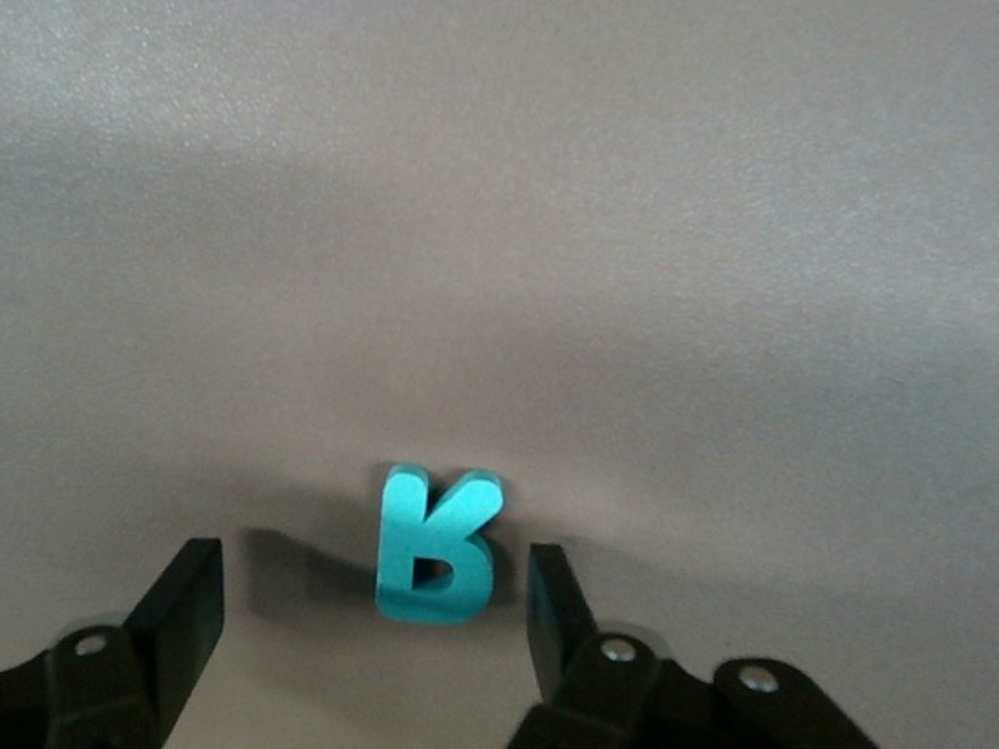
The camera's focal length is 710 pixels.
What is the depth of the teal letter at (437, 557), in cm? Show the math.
Real size ≈ 2.9 cm
Endpoints: (431, 624), (443, 492)
Apparent size = √((443 - 431)² + (624 - 492)²) = 133 px
Depth = focal length · real size / apparent size = 710 · 2.9 / 133 = 15.5 cm
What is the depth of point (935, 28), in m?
0.140
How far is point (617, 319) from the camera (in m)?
0.152
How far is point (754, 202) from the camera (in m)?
0.147
